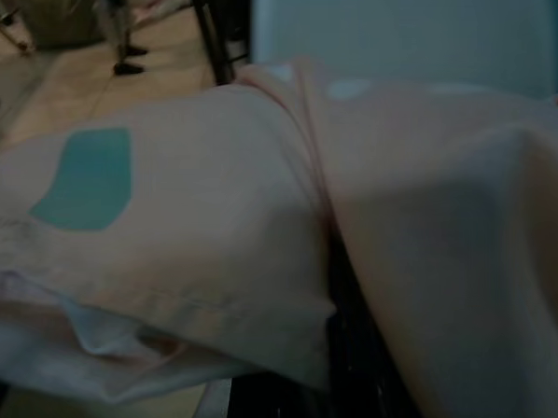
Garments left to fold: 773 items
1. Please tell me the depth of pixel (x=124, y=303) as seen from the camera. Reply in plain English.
It's 6.4 centimetres away.
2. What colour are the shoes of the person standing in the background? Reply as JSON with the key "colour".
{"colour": "black"}
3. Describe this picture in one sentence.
A dim, blurry close-up shows pale cloth with a teal patch draped in the foreground, with a tiled floor and someone's legs and dark shoes in the background.
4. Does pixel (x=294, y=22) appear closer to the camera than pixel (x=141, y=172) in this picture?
no
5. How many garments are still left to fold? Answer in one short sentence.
There are 773 items left to fold.
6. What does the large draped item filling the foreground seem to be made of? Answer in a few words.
Soft woven fabric
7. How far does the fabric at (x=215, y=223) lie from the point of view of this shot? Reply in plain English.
It's about 7.4 centimetres away.
